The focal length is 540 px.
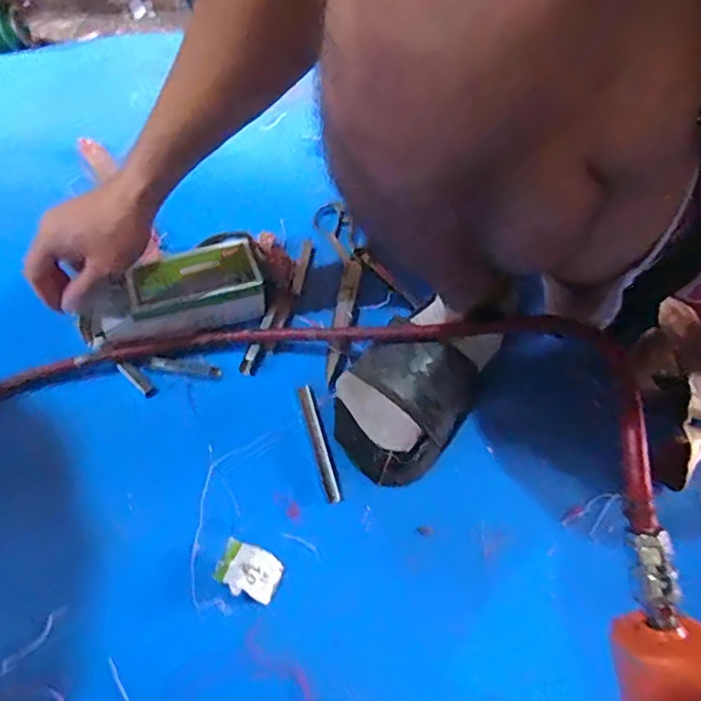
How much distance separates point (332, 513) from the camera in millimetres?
426

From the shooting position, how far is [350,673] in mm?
370

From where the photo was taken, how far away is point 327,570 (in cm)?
40.5

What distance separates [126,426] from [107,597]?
0.14m

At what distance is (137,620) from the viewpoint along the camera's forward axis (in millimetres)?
377

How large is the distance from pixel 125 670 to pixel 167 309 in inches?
11.00

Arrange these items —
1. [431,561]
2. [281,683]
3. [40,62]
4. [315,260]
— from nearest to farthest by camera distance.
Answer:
[281,683]
[431,561]
[315,260]
[40,62]

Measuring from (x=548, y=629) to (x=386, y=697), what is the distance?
0.13 meters

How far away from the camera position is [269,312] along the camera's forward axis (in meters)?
0.53

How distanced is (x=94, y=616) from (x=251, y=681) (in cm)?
12.0

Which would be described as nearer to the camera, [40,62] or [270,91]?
[270,91]

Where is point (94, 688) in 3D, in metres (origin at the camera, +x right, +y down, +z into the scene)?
(-0.171, 0.225, 0.358)

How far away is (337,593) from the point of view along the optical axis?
1.304 ft

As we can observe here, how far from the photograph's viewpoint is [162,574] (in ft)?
1.29

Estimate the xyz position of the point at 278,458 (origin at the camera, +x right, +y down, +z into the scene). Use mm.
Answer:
(-61, 91, 452)

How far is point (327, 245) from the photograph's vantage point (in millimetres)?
593

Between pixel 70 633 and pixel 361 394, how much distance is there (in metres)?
0.27

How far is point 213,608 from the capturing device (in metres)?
0.38

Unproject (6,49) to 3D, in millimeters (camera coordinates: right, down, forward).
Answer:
(-487, -425, 759)

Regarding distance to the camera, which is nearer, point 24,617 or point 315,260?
point 24,617

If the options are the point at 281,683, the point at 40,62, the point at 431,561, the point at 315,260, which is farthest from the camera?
the point at 40,62

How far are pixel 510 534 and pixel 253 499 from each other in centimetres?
20.6
